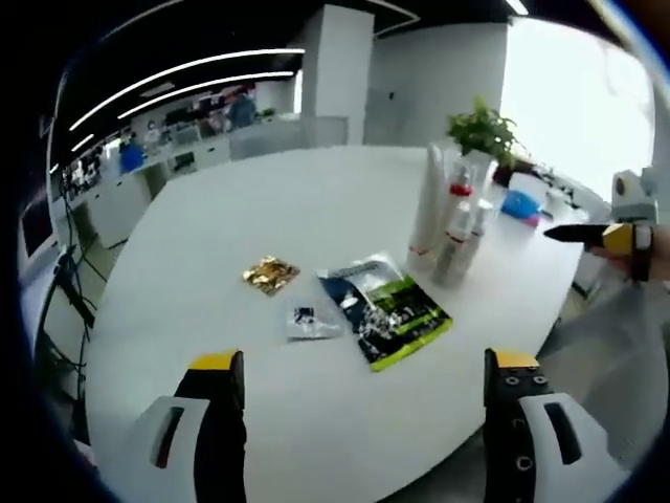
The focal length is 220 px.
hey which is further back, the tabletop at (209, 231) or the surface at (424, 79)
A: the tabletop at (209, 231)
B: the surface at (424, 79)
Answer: B
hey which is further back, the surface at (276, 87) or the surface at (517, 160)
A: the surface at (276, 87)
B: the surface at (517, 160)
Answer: A
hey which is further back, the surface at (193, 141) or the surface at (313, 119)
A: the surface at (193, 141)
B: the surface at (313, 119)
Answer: A
